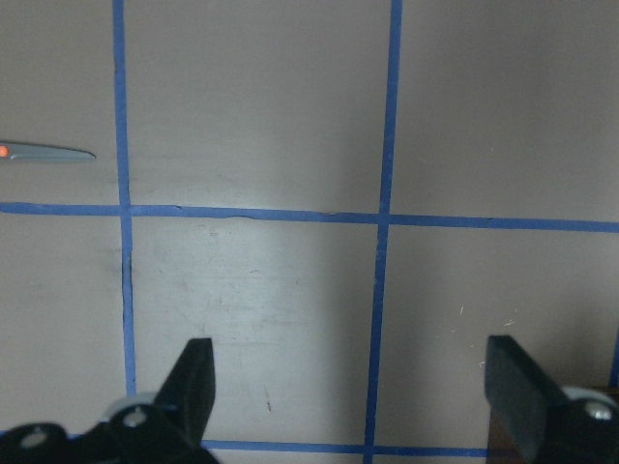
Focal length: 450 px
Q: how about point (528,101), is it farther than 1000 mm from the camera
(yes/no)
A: No
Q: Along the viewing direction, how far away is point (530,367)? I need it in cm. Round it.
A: About 11 cm.
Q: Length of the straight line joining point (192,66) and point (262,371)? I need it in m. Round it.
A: It comes to 0.29 m.
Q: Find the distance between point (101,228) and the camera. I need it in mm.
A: I'd estimate 419 mm.
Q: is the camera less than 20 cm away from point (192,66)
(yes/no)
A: No
